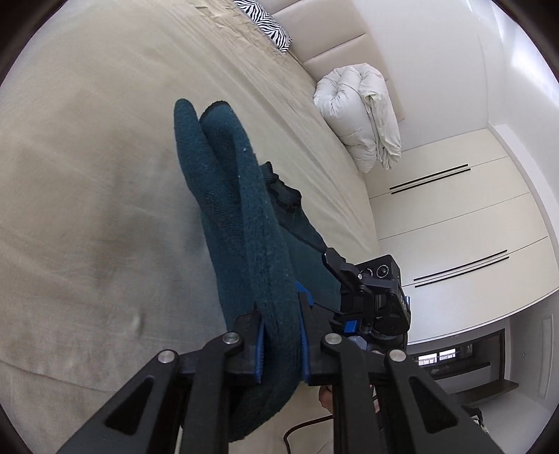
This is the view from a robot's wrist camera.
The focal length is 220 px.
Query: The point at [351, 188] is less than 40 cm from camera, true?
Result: No.
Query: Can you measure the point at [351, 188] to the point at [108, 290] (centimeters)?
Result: About 101.0 cm.
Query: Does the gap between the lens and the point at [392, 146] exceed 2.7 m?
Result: No.
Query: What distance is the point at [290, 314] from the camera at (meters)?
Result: About 0.090 m.
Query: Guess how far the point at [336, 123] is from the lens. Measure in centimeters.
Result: About 100.9 cm.
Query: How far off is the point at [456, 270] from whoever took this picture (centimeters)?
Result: About 131.2 cm.
